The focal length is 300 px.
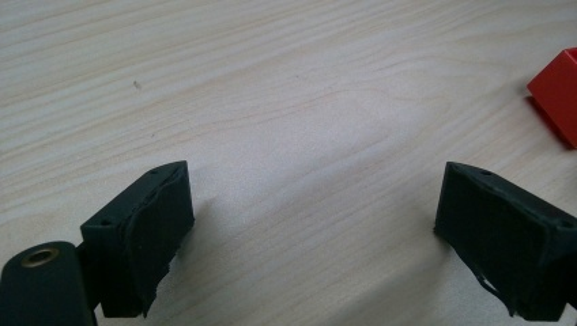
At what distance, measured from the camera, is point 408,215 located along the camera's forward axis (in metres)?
0.101

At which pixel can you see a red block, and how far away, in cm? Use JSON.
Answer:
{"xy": [559, 93], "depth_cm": 10.9}

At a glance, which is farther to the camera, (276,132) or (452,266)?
(276,132)

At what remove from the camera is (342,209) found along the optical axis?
10.2 centimetres

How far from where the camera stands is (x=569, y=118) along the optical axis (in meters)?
0.108

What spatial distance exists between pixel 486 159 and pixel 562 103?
0.113ft

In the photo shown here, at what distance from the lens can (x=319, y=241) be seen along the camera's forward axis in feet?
0.320

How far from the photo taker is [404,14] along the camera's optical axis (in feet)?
0.495

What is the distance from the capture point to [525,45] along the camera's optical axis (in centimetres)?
14.0

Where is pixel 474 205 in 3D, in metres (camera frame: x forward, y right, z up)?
(0.074, 0.047, -0.011)

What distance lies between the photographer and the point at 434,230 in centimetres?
9.8

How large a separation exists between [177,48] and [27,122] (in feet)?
0.228

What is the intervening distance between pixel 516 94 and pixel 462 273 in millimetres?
85

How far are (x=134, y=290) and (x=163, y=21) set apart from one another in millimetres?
136

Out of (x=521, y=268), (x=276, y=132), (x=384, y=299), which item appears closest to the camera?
(x=521, y=268)

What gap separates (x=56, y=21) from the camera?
0.494 feet

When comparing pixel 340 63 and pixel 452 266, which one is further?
pixel 340 63

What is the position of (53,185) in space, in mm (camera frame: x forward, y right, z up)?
(108, -86, -8)
